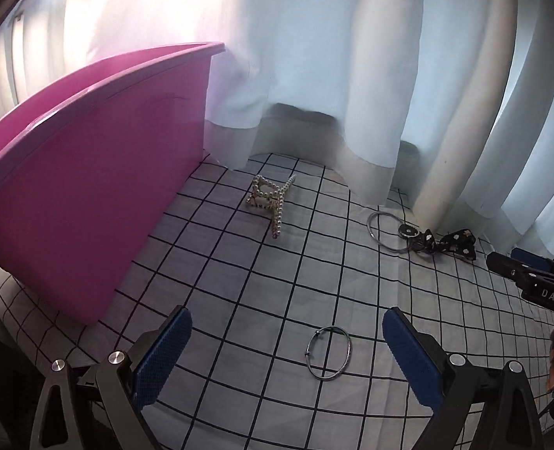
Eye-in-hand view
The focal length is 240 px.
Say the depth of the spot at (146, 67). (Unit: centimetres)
approximately 12.7 centimetres

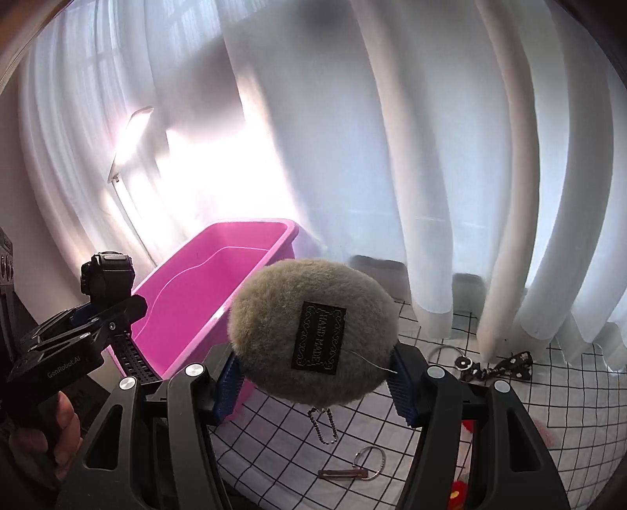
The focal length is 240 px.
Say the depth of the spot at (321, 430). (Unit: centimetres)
approximately 29.7 centimetres

